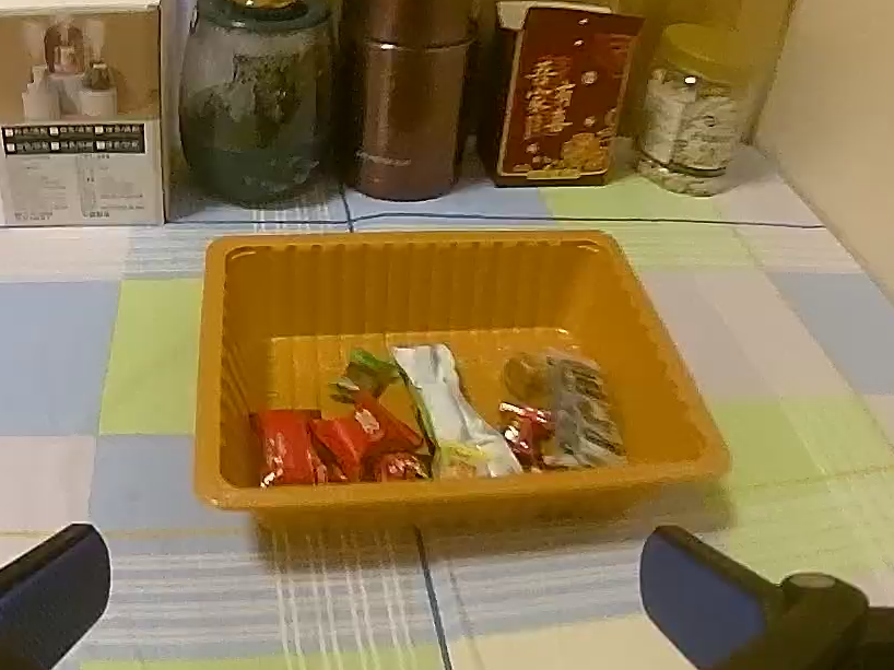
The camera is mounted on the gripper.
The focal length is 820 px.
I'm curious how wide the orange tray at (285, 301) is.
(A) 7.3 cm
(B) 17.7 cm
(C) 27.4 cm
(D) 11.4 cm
(C)
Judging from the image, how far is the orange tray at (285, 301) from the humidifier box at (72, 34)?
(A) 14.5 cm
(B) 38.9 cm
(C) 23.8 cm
(C)
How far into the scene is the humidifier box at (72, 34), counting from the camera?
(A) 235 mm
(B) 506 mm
(B)
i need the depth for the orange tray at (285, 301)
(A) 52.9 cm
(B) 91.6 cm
(A)
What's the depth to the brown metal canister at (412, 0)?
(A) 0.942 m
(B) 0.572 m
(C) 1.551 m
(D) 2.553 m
(B)
